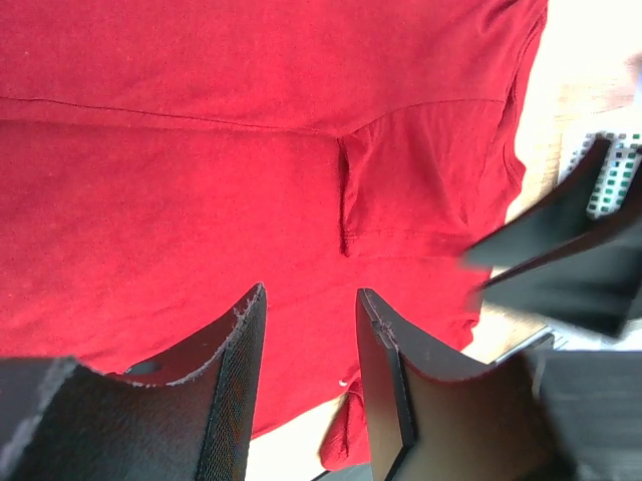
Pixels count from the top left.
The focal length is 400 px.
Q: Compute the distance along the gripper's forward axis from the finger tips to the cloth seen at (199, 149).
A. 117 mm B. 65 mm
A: A
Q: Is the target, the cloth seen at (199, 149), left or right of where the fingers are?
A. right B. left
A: B
